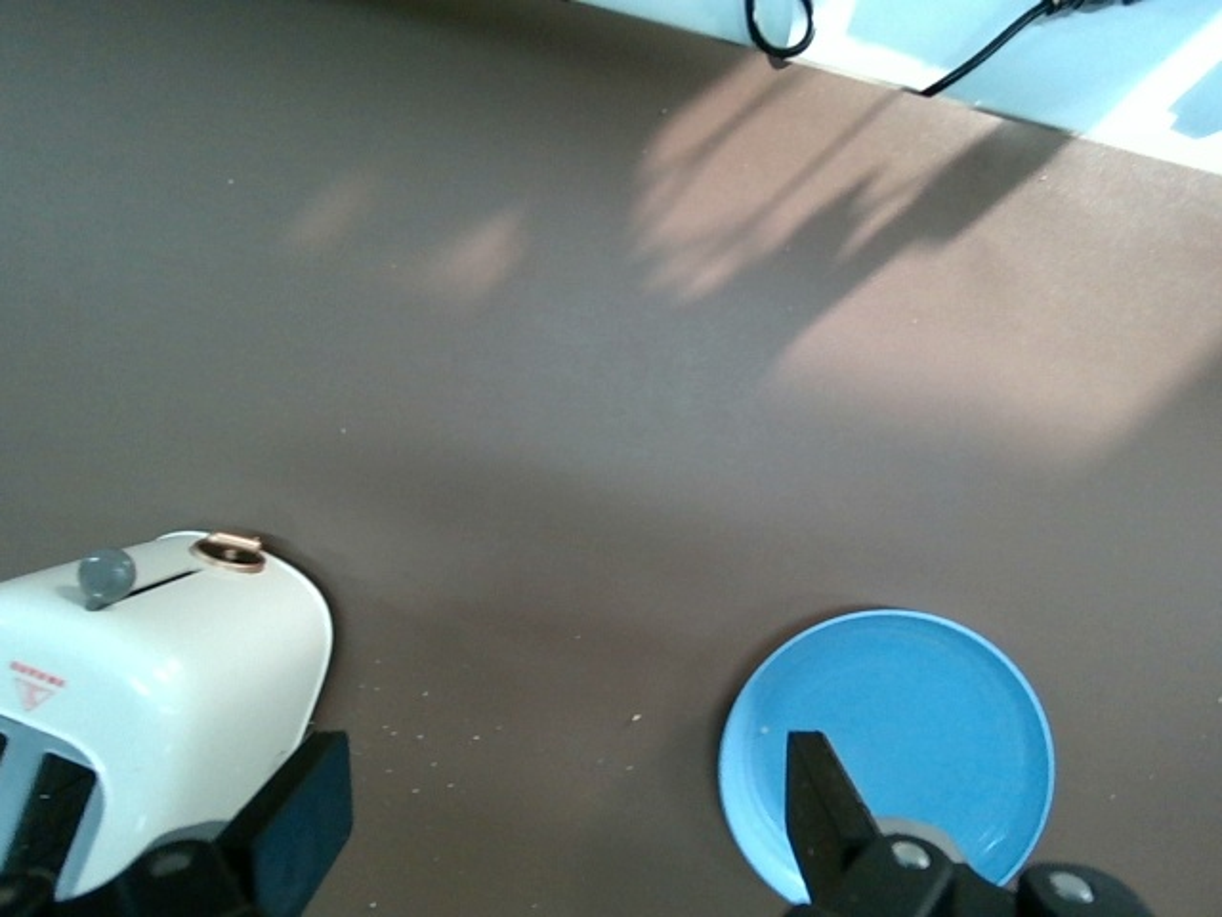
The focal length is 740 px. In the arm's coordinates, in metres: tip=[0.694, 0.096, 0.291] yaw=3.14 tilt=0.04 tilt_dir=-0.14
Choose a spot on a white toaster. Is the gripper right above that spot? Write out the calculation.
White toaster: pixel (163, 660)
Where the gripper would land: (620, 526)
Offset right in the image ≈ -0.194 m
Offset up in the image ≈ -0.029 m
Image right, in the arm's axes = (cos(yaw), sin(yaw)) = (cos(3.14), sin(3.14)) = (-1.000, 0.002)
Image up, in the arm's axes = (-sin(yaw), cos(yaw)) = (-0.002, -1.000)
Move = offset right × image right + offset up × image up = -0.194 × (-1.000, 0.002) + (-0.029) × (-0.002, -1.000) = (0.194, 0.029) m
Target = tip + move = (0.694, 0.096) + (0.194, 0.029) = (0.888, 0.125) m
Distance to move = √(0.194² + 0.029²) = 0.196 m
Lined up (within 0.02 m)? 0.196 ≥ 0.02, so no
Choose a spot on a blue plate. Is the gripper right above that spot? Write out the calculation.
Blue plate: pixel (930, 717)
Where the gripper would land: (620, 526)
Offset right in the image ≈ 0.189 m
Offset up in the image ≈ -0.122 m
Image right, in the arm's axes = (cos(yaw), sin(yaw)) = (cos(3.14), sin(3.14)) = (-1.000, 0.002)
Image up, in the arm's axes = (-sin(yaw), cos(yaw)) = (-0.002, -1.000)
Move = offset right × image right + offset up × image up = 0.189 × (-1.000, 0.002) + (-0.122) × (-0.002, -1.000) = (-0.189, 0.122) m
Target = tip + move = (0.694, 0.096) + (-0.189, 0.122) = (0.505, 0.218) m
Distance to move = √((-0.189)² + 0.122²) = 0.225 m
Lined up (within 0.02 m)? 0.225 ≥ 0.02, so no
